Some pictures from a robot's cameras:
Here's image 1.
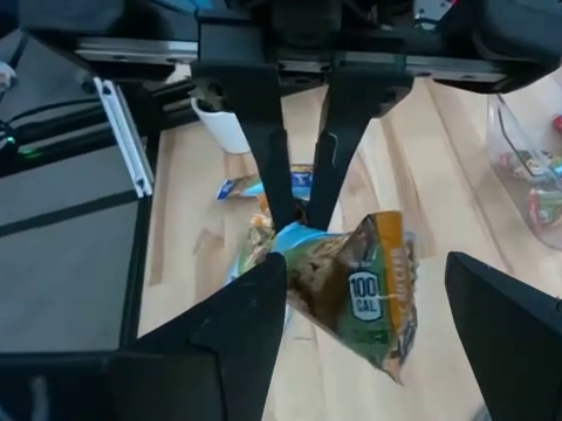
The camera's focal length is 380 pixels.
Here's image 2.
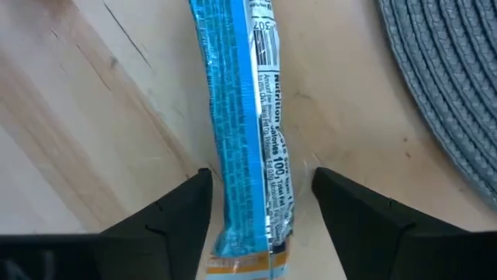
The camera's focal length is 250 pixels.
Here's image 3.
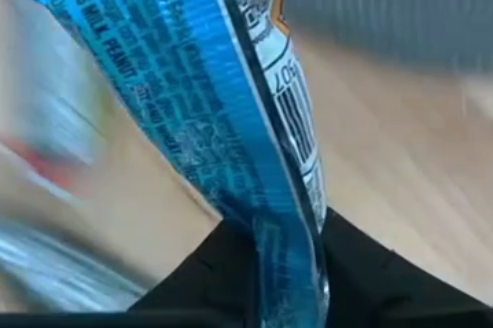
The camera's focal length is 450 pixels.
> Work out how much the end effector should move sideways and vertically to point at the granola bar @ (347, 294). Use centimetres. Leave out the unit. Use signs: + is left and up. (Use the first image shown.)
+0.9, -0.2
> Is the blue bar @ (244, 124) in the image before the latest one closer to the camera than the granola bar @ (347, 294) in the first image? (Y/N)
Y
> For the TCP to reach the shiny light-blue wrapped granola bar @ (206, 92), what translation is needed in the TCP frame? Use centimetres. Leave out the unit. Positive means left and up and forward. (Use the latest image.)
+1.7, +3.9, -2.8
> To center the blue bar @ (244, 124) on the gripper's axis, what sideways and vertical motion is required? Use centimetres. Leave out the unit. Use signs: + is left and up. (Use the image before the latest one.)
+1.2, +3.3
